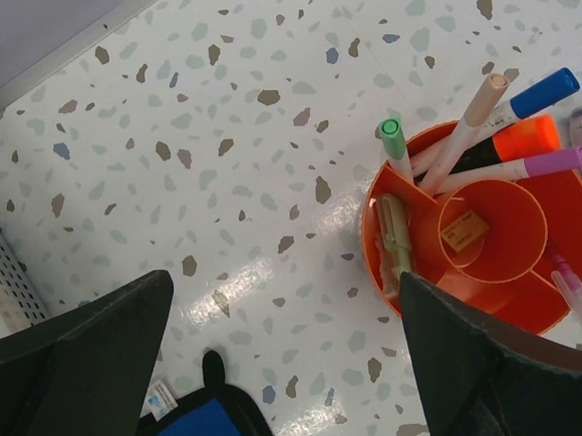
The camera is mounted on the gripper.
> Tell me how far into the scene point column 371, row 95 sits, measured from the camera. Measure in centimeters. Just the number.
35.7
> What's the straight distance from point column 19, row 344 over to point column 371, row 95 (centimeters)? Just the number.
33.5
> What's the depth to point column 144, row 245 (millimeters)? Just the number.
370
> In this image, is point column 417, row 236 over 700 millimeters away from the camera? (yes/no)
no
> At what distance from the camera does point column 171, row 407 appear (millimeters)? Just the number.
348
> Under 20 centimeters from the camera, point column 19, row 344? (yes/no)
yes
